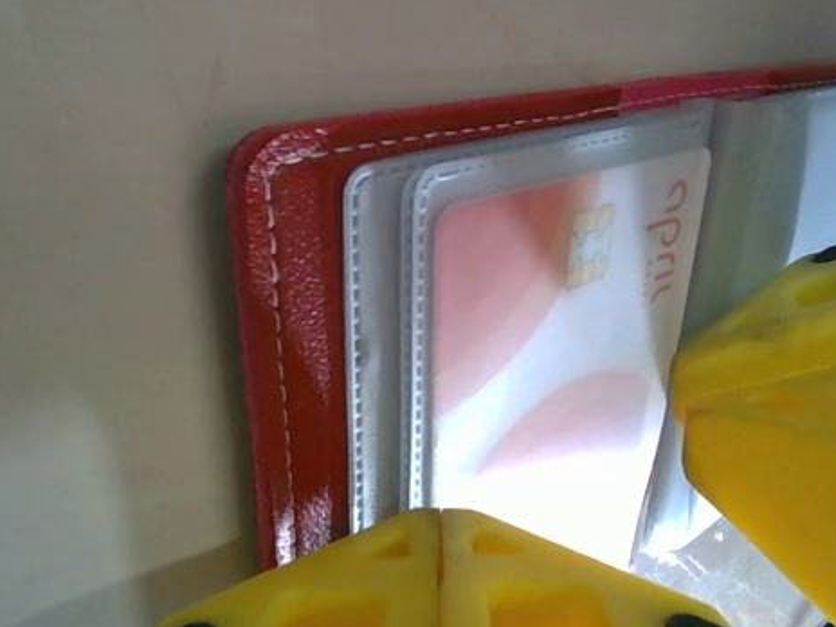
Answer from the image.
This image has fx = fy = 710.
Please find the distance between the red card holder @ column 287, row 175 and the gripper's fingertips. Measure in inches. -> Approximately 2.1 inches.
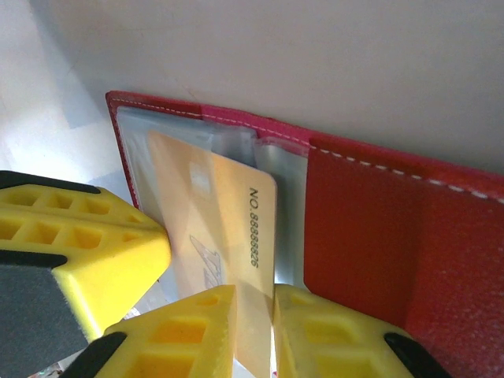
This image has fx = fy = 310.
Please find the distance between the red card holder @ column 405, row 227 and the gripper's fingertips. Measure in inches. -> Approximately 2.1 inches.
